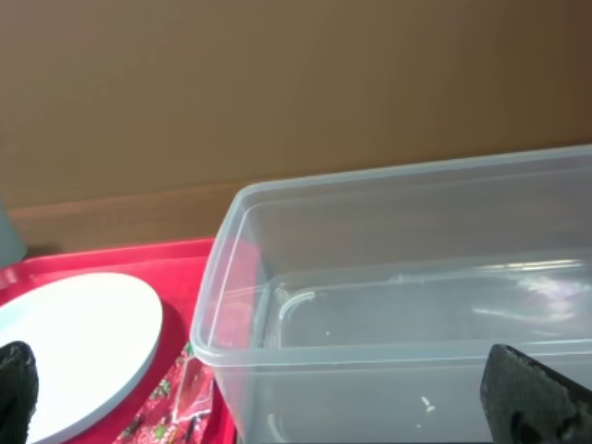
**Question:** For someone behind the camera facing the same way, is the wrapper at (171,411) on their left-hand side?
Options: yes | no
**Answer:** yes

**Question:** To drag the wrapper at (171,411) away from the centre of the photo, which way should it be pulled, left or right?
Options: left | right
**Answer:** left

